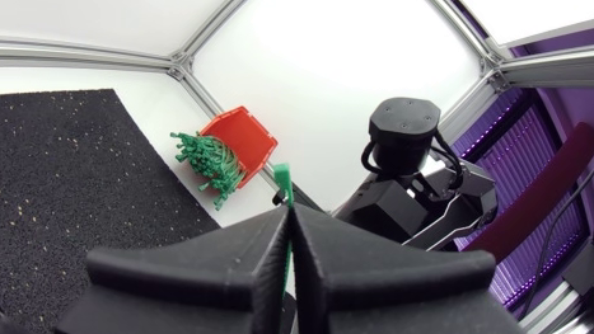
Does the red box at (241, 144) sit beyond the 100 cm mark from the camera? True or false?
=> false
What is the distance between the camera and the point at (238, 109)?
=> Maybe 72.9 cm.
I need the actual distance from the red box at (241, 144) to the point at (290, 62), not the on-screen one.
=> Straight line: 28.8 cm.
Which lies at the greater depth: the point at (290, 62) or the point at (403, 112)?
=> The point at (290, 62) is further.
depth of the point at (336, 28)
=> Somewhere near 76.9 cm.
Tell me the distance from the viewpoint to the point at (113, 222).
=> That's 33.5 cm.
